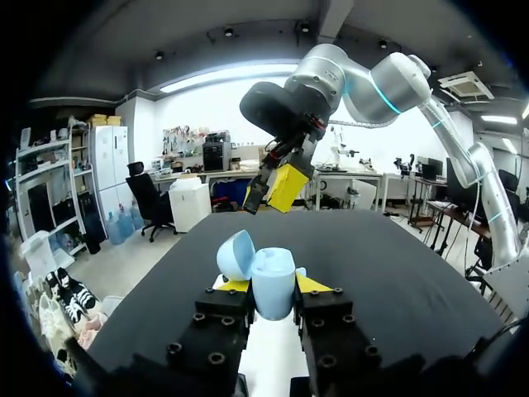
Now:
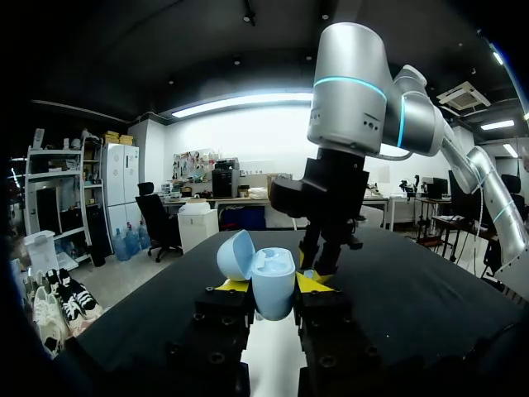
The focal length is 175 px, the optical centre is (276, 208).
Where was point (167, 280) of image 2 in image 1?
[162, 280]
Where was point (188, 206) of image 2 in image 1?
[179, 182]
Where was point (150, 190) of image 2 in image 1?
[140, 170]
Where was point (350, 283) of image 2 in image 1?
[343, 280]
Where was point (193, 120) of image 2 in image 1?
[182, 93]
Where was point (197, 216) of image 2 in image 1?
[188, 192]
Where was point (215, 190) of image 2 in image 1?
[206, 164]
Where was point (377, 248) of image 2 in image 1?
[371, 238]
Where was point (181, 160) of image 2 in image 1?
[171, 135]
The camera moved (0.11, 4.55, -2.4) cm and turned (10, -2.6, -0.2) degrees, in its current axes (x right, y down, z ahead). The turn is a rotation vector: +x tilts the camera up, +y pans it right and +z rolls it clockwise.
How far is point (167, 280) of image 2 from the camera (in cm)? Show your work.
In image 1: (162, 280)
Lens distortion: too large to triangulate
Depth ≈ 28.6 cm
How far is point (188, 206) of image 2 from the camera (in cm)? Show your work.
In image 1: (179, 182)
Lens distortion: too large to triangulate
Depth ≈ 206.4 cm
